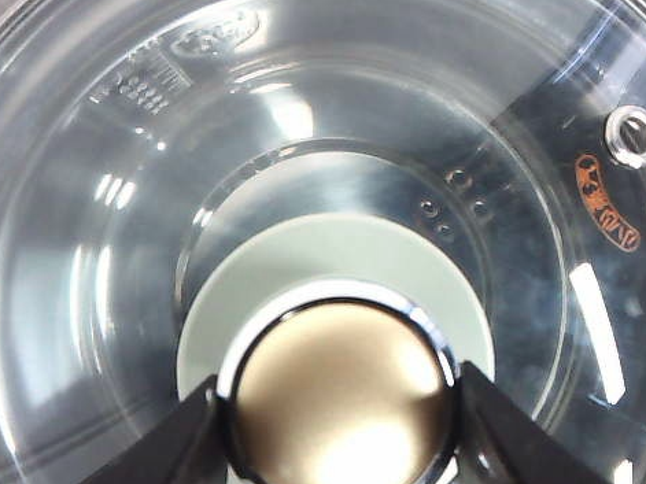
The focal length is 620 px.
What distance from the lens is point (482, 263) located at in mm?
272

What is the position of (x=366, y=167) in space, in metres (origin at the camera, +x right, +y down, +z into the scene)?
(0.020, -0.033, 0.277)

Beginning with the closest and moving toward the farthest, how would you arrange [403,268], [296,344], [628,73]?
[296,344]
[403,268]
[628,73]

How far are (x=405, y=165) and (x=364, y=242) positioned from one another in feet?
0.491

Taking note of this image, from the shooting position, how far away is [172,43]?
19.3cm

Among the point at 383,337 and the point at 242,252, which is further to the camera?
the point at 242,252

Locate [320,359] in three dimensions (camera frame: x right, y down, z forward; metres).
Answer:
(0.000, 0.021, 0.112)

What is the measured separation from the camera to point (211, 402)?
0.110m

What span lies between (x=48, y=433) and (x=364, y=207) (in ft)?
0.489

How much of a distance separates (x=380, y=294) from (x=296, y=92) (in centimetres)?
15.3

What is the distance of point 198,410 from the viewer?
0.348 ft

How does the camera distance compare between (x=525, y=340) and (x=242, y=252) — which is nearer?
(x=242, y=252)

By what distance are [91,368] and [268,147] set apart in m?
0.112

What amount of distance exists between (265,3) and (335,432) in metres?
0.132

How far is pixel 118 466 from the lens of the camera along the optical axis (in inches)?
3.49

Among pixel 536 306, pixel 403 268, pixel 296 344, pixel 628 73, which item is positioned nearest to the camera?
pixel 296 344

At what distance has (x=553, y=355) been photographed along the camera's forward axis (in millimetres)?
258

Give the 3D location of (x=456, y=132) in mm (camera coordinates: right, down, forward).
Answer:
(56, -46, 260)

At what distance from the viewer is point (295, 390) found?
11.1 centimetres

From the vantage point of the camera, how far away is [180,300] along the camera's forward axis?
275 mm

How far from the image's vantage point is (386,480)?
0.366ft

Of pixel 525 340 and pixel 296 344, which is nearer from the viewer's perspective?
pixel 296 344
